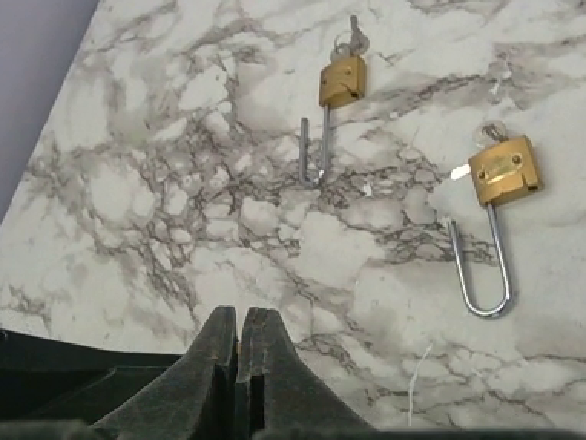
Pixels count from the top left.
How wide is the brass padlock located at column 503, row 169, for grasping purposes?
Approx. 29 mm.

